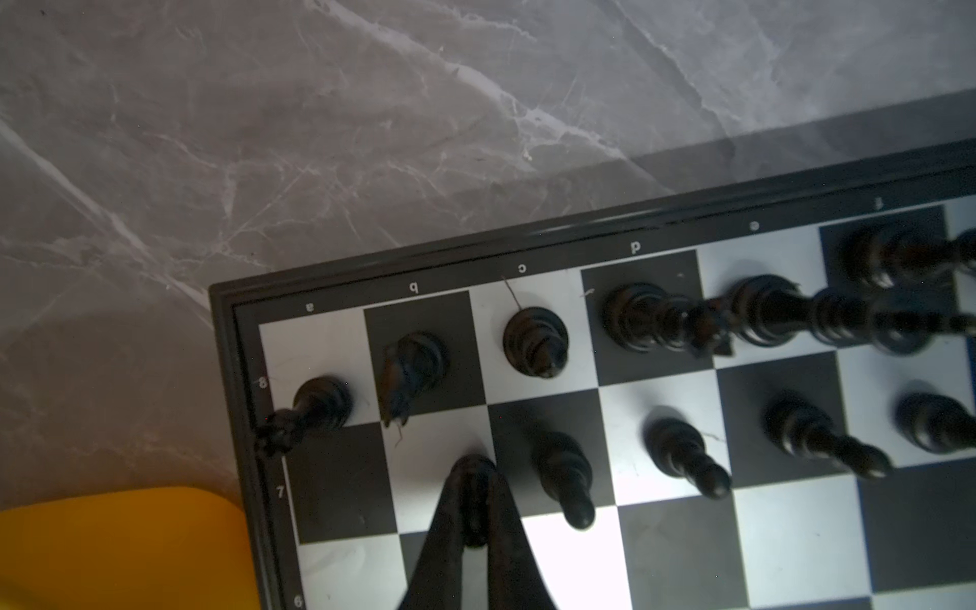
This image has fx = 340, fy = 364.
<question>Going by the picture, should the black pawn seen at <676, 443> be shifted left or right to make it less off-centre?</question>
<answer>left</answer>
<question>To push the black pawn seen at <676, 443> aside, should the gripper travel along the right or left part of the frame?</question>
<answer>right</answer>
